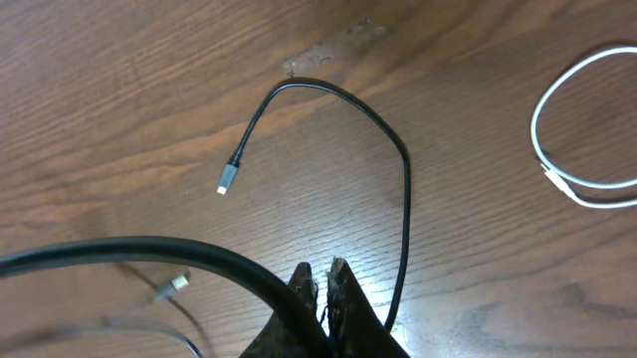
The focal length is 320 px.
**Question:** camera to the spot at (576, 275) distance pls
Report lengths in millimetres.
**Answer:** 230 mm

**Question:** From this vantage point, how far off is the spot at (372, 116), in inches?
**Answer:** 9.8 in

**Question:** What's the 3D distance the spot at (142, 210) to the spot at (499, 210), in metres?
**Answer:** 0.299 m

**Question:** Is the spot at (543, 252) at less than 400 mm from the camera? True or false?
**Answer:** true

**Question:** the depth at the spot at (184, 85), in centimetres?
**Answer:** 27.6 cm

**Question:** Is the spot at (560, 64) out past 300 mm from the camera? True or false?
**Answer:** false

